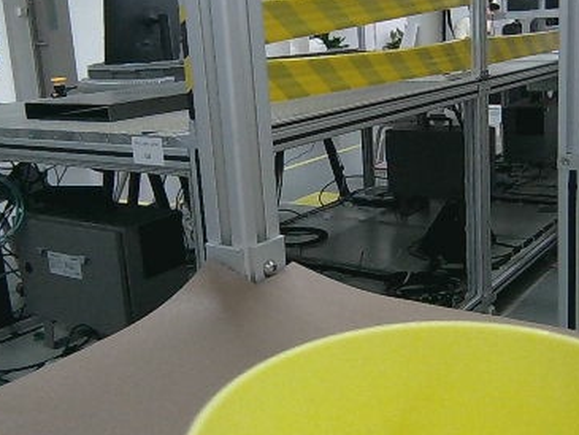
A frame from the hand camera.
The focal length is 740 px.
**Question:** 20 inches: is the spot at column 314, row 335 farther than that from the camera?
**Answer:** nope

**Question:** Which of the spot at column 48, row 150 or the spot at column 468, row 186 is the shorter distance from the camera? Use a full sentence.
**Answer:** Between the spot at column 48, row 150 and the spot at column 468, row 186, the lens is nearest to the spot at column 48, row 150.

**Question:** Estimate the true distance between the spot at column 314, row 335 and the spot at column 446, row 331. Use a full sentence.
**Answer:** A string stretched from the spot at column 314, row 335 to the spot at column 446, row 331 would measure 8.6 inches.

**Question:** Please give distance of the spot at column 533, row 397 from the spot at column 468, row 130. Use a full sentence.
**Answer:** In the real scene, the spot at column 533, row 397 and the spot at column 468, row 130 are separated by 84.3 inches, point to point.

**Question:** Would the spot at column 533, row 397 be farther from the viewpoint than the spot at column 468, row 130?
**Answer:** nope

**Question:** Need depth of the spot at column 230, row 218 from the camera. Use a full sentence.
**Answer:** From the lens, the spot at column 230, row 218 is about 16.2 inches away.

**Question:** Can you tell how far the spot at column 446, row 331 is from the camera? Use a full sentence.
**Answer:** The spot at column 446, row 331 sits 5.9 inches from the camera.

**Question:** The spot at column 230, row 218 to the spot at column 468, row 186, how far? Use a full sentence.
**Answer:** The distance of the spot at column 230, row 218 from the spot at column 468, row 186 is about 76.4 inches.

